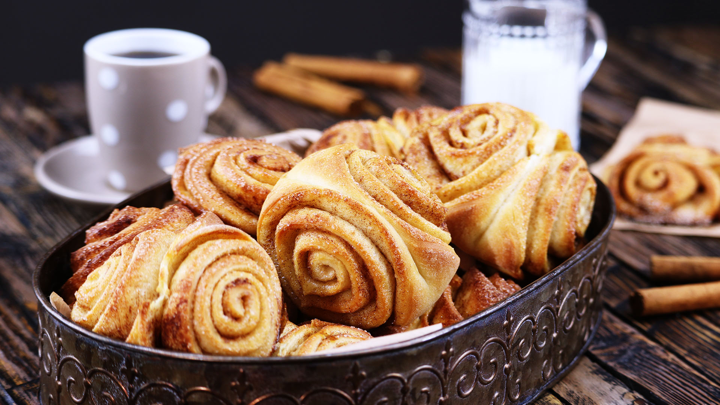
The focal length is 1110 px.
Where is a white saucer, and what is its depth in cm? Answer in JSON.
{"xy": [79, 173], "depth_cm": 78.2}
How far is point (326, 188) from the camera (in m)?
0.521
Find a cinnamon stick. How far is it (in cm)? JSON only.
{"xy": [360, 71], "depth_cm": 98.3}
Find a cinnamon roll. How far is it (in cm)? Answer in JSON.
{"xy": [357, 238], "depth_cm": 51.3}
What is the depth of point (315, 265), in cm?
52.0
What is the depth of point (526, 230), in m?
0.564
